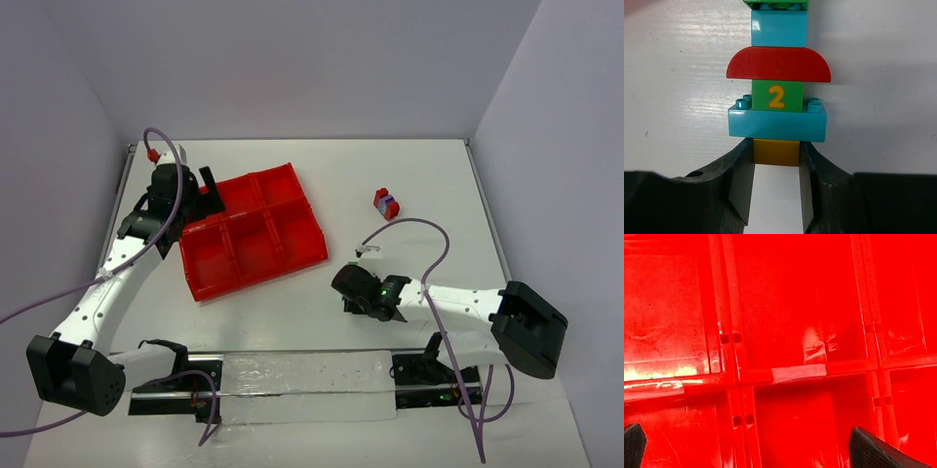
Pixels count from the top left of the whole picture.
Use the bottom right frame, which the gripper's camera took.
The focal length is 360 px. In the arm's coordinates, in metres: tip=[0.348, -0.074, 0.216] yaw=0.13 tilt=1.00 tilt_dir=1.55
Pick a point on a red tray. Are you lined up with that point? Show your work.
Red tray: at (733, 364)
Going straight down, the gripper lands at: (704, 427)
Error right in the picture ≈ 0.013 m
Error up in the picture ≈ 0.049 m
Picture right, in the arm's axes = (cos(yaw), sin(yaw)) = (cos(0.13), sin(0.13)) = (0.992, 0.130)
Picture up, in the arm's axes = (-sin(yaw), cos(yaw)) = (-0.130, 0.992)
Move = error right × picture right + error up × picture up = 0.013 × (0.992, 0.130) + 0.049 × (-0.130, 0.992) = (0.007, 0.050) m
Goal = tip + move = (0.348, -0.074) + (0.007, 0.050) = (0.355, -0.024) m
Length of the move = √(0.007² + 0.050²) = 0.050 m
Lined up (within 0.02 m)? 0.050 ≥ 0.02, so no
